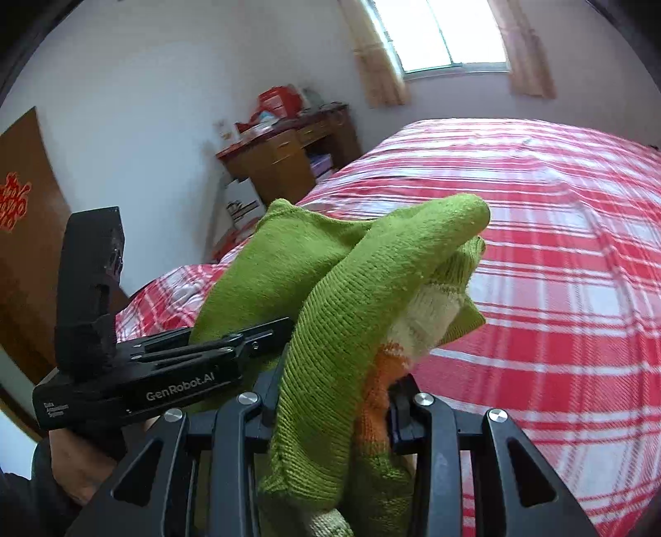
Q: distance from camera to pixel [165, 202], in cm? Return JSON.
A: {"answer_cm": 144.0}
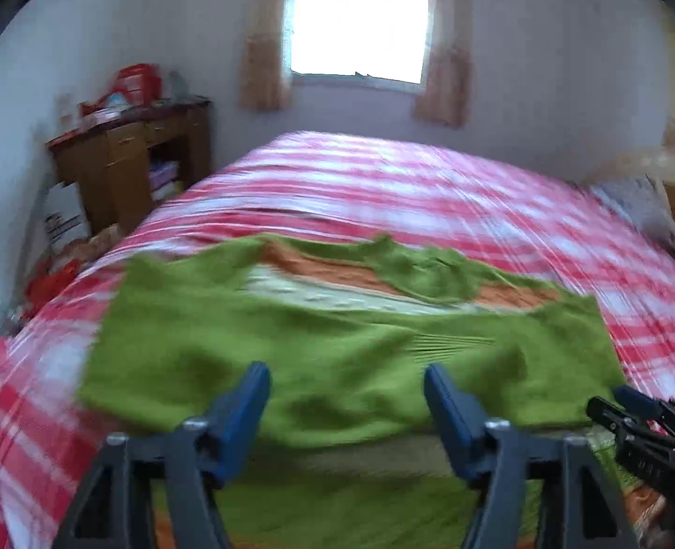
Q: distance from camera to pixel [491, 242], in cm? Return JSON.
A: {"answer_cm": 41.4}
